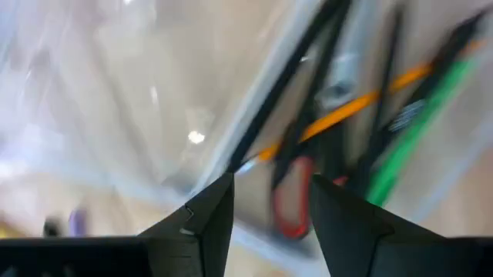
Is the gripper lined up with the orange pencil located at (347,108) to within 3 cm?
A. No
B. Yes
A. No

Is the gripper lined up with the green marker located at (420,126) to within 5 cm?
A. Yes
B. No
B. No

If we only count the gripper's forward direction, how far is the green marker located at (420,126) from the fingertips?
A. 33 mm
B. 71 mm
B. 71 mm

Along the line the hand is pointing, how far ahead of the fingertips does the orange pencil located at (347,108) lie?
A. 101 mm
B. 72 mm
B. 72 mm

